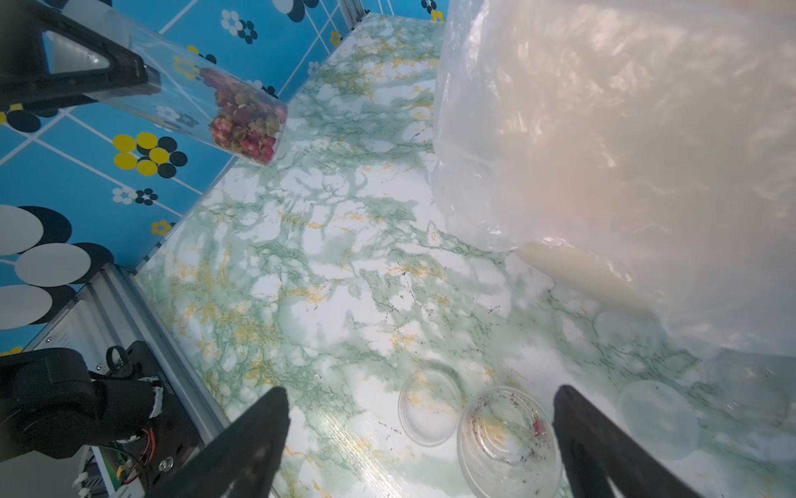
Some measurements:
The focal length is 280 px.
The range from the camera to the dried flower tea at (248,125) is 23.6 cm.
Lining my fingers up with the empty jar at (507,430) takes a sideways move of 9.0 cm to the right.
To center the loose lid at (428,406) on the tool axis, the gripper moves 1.4 cm to the right and 18.8 cm down.
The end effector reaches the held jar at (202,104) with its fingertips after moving 16.7 cm to the left, 8.2 cm up and 17.4 cm forward.
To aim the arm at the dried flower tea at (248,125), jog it 14.3 cm to the left and 6.6 cm up.
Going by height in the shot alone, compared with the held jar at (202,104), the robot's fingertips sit lower.
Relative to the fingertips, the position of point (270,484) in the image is lower.
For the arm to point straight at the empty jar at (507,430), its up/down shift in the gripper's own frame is 18.5 cm down.
